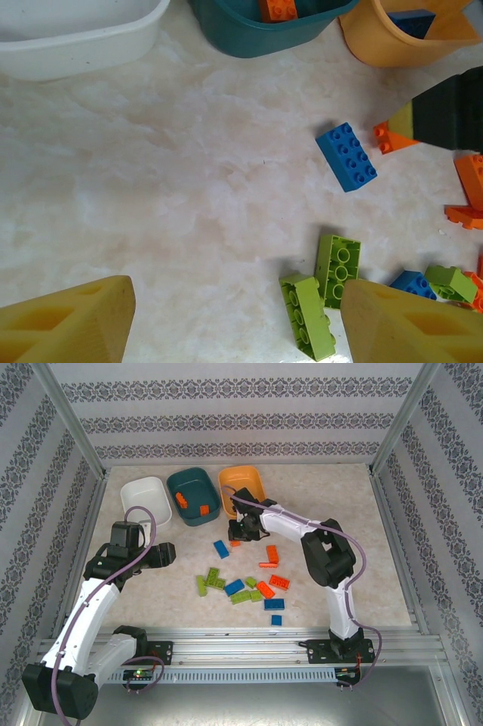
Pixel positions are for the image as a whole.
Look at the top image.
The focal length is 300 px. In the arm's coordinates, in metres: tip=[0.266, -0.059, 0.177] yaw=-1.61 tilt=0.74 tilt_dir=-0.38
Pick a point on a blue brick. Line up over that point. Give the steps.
Blue brick: pixel (415, 18)
Going straight down, the gripper lands at: (178, 268)
Gap right in the picture: about 0.244 m
Gap up in the picture: about 0.276 m
Picture right, in the arm's axes = (cos(yaw), sin(yaw)) = (cos(-1.61), sin(-1.61)) = (-0.039, -0.999)
Picture up, in the arm's axes = (-sin(yaw), cos(yaw)) = (0.999, -0.039)
Move = gap right * picture right + gap up * picture up = 0.244 * (-0.039, -0.999) + 0.276 * (0.999, -0.039) = (0.266, -0.255) m
Goal = tip + move = (0.266, -0.059) + (0.266, -0.255) = (0.532, -0.314) m
Length of the move = sqrt(0.266^2 + (-0.255)^2) = 0.368 m
Lined up to begin with (within 0.02 m)? 0.368 >= 0.02, so no
